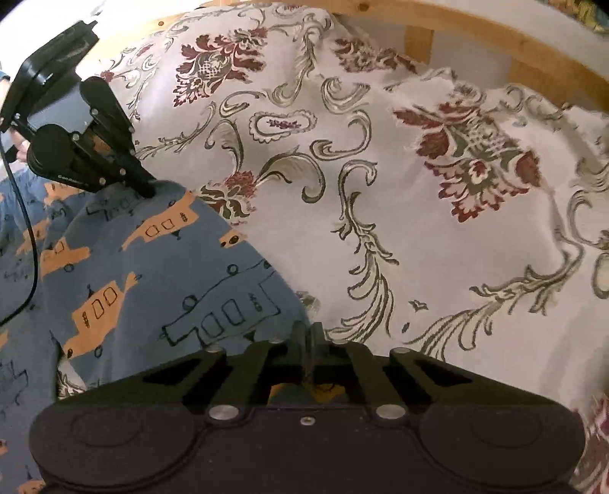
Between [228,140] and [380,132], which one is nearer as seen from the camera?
[380,132]

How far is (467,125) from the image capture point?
199 millimetres

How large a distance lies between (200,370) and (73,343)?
6.88 inches

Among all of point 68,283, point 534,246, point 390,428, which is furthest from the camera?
point 68,283

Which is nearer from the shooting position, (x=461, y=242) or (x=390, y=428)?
(x=390, y=428)

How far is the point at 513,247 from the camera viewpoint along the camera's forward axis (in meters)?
0.160

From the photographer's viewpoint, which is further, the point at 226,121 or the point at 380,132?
the point at 226,121

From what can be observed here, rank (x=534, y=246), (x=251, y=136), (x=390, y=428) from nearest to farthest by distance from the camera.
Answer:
(x=390, y=428) → (x=534, y=246) → (x=251, y=136)

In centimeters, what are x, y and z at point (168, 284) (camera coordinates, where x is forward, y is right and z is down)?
(18.8, -10.2, 1.6)

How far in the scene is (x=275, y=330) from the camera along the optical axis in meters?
0.167

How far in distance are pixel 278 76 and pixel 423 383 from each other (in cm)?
38.5

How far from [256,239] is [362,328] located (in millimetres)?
109

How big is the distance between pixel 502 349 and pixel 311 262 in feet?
0.468

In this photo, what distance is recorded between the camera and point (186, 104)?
1.067 ft

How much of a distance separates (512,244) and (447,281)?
56 mm

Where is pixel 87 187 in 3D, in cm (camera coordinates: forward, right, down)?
(20.3, -21.0, -7.1)

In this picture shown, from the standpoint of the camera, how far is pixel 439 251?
18.9 cm

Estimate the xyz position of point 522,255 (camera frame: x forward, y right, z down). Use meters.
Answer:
(0.154, 0.146, -0.005)

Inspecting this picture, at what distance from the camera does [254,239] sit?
22.0cm

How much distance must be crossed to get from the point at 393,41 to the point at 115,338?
576 mm

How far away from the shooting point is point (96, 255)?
0.209 m

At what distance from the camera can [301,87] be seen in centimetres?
29.5

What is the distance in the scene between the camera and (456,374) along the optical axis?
0.069 meters
